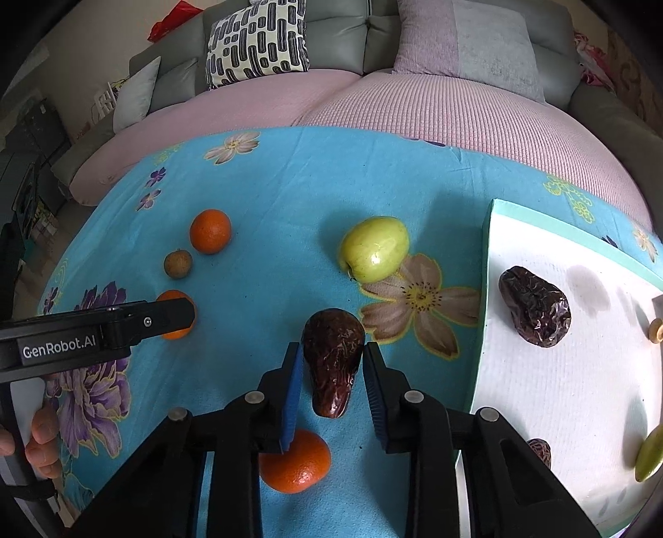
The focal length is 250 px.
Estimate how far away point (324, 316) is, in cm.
12.7
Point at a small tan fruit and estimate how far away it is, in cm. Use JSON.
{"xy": [178, 262], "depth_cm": 18.3}
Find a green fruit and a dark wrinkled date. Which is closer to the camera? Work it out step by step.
Green fruit: at (373, 249), depth ~ 14.5 cm
Dark wrinkled date: at (332, 337), depth ~ 11.8 cm
Comparison: 11.8 < 14.5
Answer: dark wrinkled date
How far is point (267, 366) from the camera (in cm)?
14.3
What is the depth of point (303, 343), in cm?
12.7
